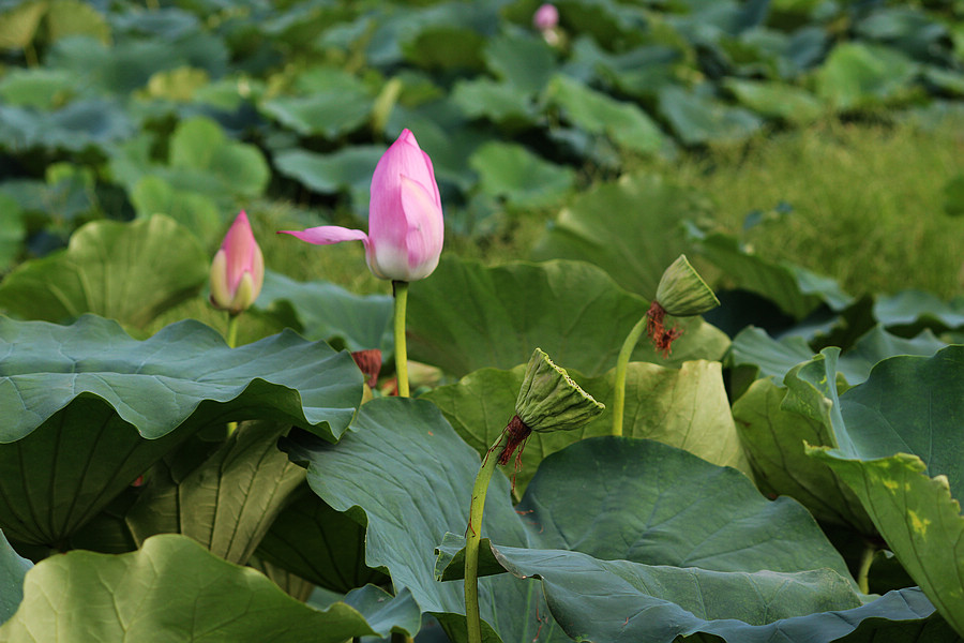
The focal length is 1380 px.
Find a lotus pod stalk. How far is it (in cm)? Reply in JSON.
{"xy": [666, 300], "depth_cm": 131.9}
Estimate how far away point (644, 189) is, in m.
2.22
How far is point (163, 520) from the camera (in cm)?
135.4
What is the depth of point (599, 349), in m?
1.71
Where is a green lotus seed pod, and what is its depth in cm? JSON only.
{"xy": [553, 398], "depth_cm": 110.0}
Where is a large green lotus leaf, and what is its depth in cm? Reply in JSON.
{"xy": [533, 319], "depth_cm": 171.2}
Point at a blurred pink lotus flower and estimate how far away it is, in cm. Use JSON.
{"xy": [396, 215], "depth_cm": 132.6}
